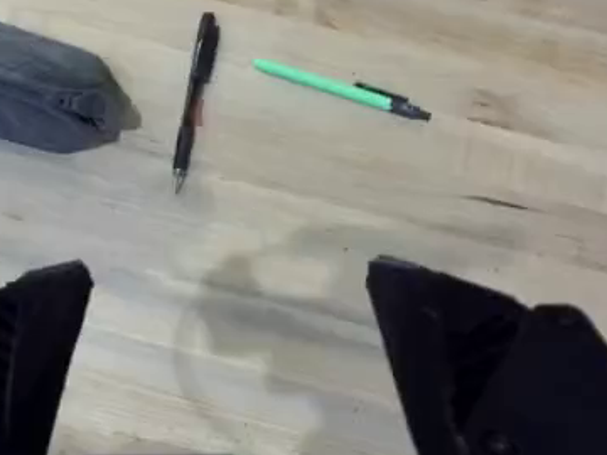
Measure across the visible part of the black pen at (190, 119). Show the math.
True size ≈ 14.5 cm
Opposite edges: (175, 192), (213, 14)
Apparent size = sqrt((213 - 175)^2 + (192 - 14)^2) = 182 px
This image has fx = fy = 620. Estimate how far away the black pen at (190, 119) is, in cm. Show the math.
Depth = focal length * true size / apparent size = 620 * 14.5 / 182 = 49.4 cm
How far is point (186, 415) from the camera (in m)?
0.50
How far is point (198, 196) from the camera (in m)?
0.50
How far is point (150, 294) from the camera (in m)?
0.50
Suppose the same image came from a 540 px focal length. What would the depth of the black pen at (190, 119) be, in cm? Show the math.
Depth = focal length * true size / apparent size = 540 * 14.5 / 182 = 43.0 cm
